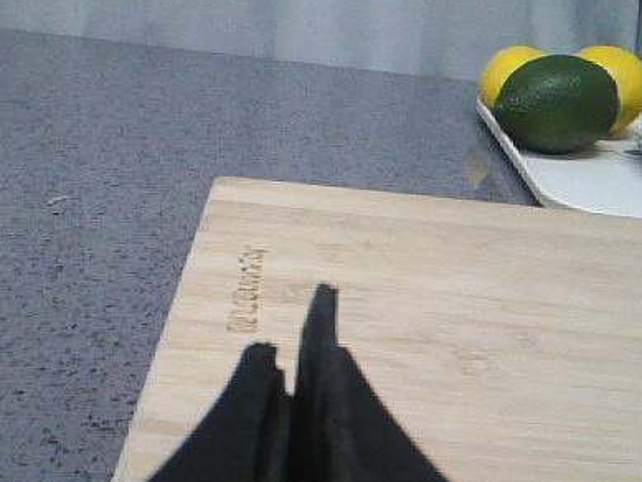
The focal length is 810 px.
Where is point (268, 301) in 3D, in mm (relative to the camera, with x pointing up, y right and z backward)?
(-22, -19, -298)

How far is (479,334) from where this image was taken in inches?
11.57

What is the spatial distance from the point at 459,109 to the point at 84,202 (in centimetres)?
36.1

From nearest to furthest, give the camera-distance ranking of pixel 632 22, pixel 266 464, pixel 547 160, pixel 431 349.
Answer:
pixel 266 464 → pixel 431 349 → pixel 547 160 → pixel 632 22

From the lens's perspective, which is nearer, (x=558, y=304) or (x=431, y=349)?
(x=431, y=349)

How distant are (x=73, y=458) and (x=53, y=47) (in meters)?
0.56

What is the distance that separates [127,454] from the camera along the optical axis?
214mm

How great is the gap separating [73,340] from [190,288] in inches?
1.78

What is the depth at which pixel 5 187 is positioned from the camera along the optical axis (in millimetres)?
412

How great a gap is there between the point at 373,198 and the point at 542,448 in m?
0.19

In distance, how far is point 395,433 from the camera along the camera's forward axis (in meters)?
0.10

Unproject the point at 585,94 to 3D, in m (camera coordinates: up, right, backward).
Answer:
(0.095, 0.172, -0.531)

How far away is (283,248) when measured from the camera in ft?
1.12

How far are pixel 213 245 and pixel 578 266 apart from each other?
0.523 feet

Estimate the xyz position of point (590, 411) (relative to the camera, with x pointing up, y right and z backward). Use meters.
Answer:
(-0.053, 0.084, -0.257)

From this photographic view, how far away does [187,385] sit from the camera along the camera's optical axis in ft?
0.80

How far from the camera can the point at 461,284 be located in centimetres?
33.0

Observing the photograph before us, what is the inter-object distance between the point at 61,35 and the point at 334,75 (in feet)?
0.86

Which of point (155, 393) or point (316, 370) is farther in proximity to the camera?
point (155, 393)

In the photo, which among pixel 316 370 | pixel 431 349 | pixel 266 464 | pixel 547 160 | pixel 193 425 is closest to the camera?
pixel 266 464

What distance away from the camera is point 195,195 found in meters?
0.43

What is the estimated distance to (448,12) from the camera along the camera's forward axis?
75.1 centimetres

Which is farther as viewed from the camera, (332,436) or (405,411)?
(405,411)
